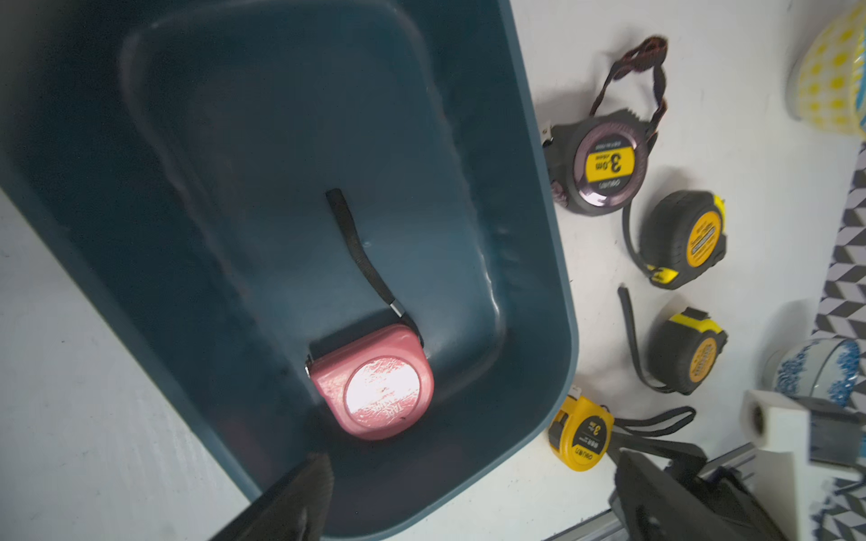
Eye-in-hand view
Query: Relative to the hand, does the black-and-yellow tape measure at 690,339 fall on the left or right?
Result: Right.
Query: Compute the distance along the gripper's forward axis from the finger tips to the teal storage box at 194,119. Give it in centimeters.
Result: Approximately 9.3 cm.
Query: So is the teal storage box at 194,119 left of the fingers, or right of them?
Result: Left.
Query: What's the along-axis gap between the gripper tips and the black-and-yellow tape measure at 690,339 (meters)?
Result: Approximately 0.171 m.
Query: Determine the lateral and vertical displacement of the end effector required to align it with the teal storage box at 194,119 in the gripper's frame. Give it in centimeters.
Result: Left: 11.7 cm; up: 8.8 cm.
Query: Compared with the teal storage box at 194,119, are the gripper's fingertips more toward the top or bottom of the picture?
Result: Bottom.
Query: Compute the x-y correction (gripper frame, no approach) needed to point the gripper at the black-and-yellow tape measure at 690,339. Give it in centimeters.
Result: Right: 22.8 cm; down: 8.6 cm.
